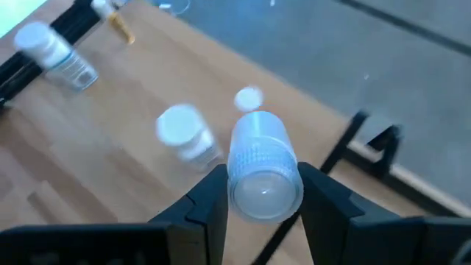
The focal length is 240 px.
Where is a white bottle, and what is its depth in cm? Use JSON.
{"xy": [40, 41], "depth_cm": 26.6}
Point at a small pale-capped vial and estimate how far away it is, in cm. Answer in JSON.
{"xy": [184, 132], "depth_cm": 20.8}
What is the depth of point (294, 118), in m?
0.293
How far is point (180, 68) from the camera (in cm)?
33.5
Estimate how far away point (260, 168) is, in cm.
9.1
